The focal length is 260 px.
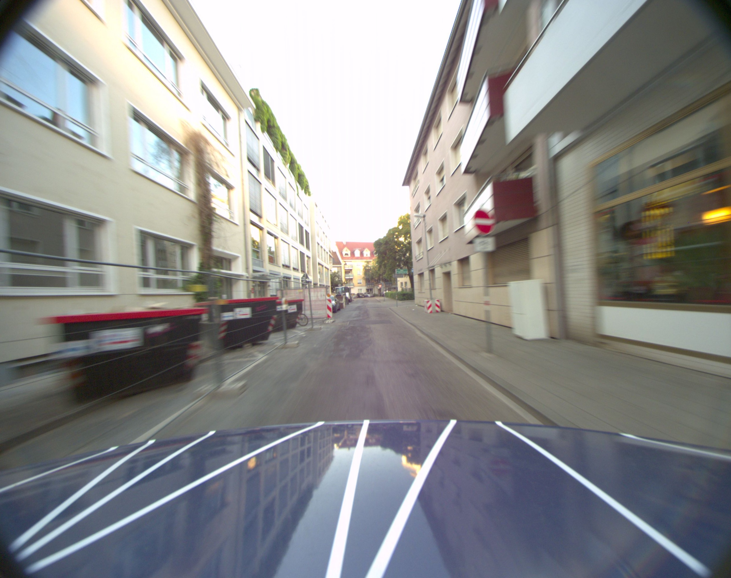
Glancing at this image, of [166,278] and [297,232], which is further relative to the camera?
[297,232]

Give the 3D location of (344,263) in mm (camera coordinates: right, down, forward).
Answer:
(-6843, -8622, 79180)

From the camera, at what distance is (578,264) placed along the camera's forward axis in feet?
18.2

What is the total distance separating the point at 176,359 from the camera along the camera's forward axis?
14.3ft

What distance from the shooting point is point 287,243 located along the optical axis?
78.4ft

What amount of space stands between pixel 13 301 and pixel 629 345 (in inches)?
464

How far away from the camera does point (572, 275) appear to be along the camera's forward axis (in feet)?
19.0

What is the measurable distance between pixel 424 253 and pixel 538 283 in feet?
42.3

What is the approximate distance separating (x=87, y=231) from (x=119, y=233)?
759mm

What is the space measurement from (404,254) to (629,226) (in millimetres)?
33731

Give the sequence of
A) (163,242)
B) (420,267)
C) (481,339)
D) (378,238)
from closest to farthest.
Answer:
(481,339) → (163,242) → (420,267) → (378,238)

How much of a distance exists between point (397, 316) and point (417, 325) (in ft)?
16.7

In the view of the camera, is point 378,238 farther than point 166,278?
Yes

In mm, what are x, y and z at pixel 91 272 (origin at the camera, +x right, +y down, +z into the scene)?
(-7730, -545, 7203)

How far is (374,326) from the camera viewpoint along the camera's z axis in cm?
1184

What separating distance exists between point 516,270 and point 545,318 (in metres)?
2.29

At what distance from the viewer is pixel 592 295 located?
5.24 m

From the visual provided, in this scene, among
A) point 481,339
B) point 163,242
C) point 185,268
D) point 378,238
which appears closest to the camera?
point 481,339

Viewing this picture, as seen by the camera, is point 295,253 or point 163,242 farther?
point 295,253

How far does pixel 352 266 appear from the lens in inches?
3129

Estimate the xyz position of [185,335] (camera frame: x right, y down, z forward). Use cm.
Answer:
(-272, 66, 386)

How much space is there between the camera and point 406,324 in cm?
1266

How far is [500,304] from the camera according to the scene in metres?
8.64
